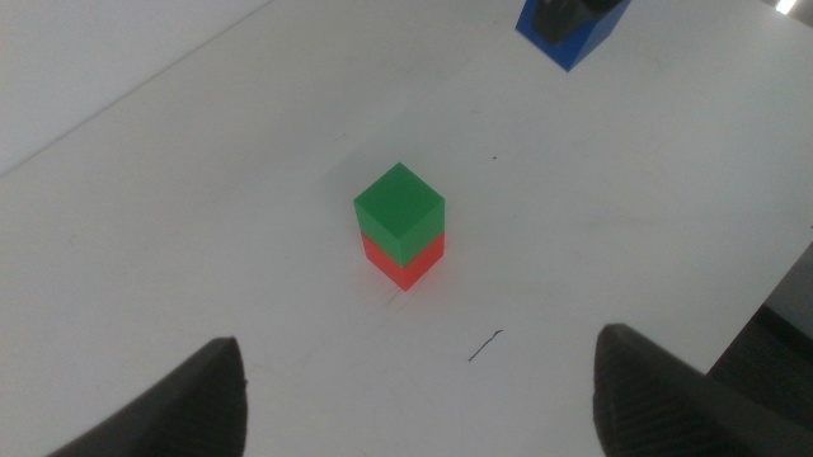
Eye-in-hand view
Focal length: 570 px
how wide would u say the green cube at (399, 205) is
approx. 6.2 cm
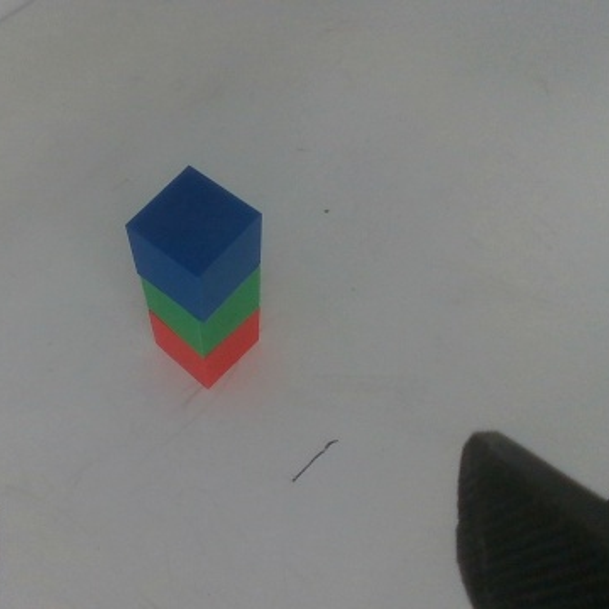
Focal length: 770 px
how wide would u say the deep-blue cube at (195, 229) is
approx. 6.5 cm
